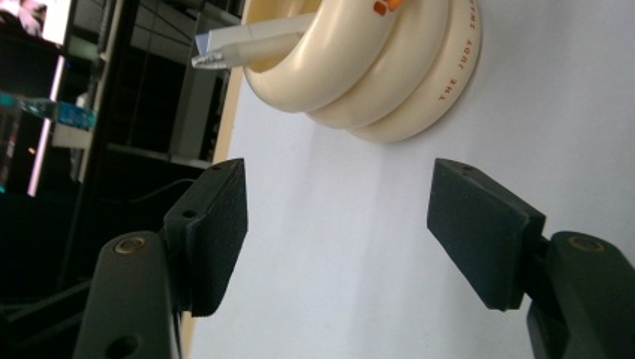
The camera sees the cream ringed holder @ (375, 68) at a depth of 14.1 centimetres.
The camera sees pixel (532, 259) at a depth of 7.2 centimetres.
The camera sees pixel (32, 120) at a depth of 106.8 centimetres.
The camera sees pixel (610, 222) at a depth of 12.3 centimetres.
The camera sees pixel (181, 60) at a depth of 149.8 centimetres.
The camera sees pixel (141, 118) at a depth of 142.7 centimetres.
